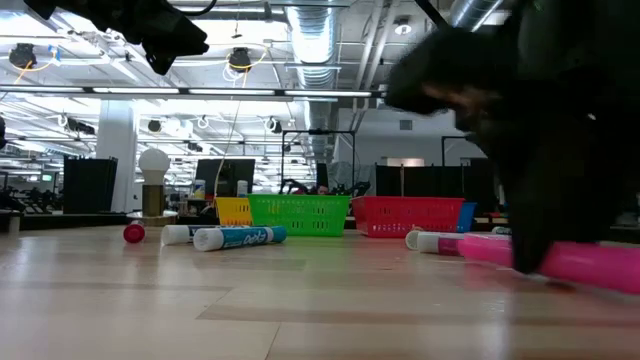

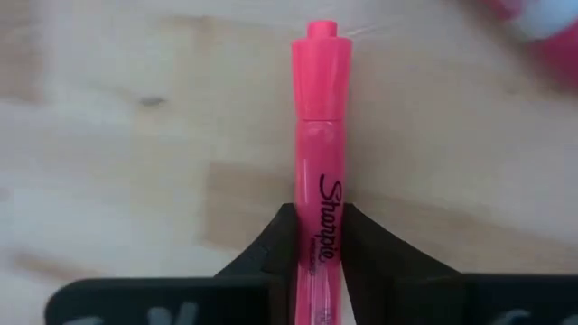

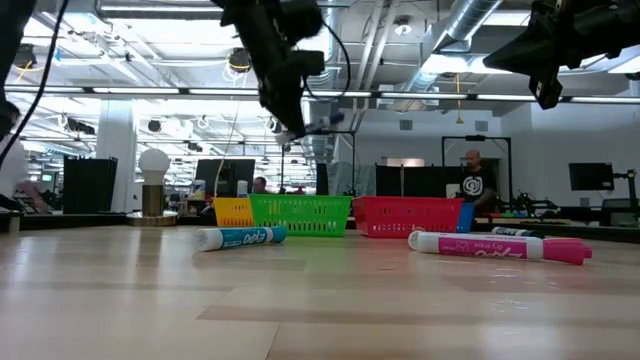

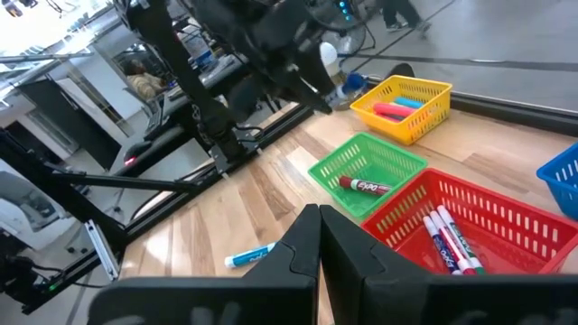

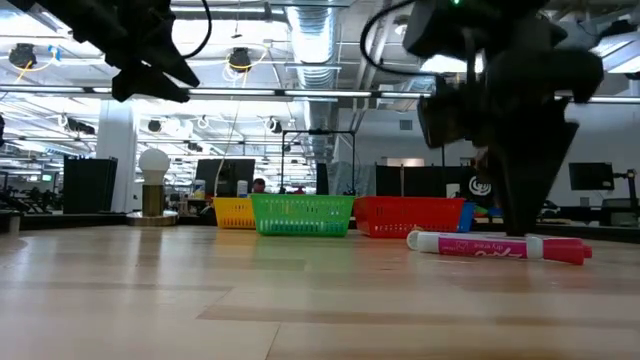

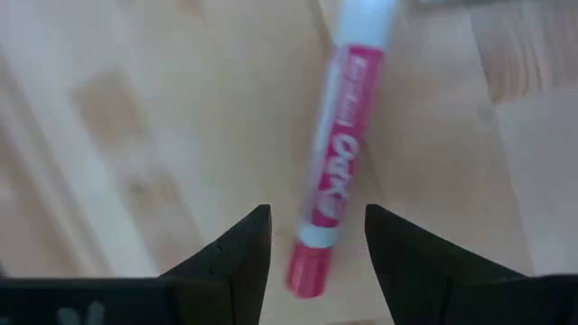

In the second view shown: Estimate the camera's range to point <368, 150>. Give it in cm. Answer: From where the picture was taken, point <368, 150> is about 10.2 cm away.
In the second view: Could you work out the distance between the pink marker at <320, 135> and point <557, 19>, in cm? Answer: The 3D distance between the pink marker at <320, 135> and point <557, 19> comes to 6.9 cm.
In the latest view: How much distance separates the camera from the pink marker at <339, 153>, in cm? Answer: The z-distance from the camera to the pink marker at <339, 153> is 10.2 cm.
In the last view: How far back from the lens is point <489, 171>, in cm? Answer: The estimated depth of point <489, 171> from the camera is 9.9 cm.
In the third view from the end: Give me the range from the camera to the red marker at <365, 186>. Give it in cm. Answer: The red marker at <365, 186> is at a depth of 42.3 cm.
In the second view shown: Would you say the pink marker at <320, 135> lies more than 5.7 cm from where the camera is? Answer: Yes.
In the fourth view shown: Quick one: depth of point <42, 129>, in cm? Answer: Along the camera's viewing axis, point <42, 129> is 375.0 cm out.
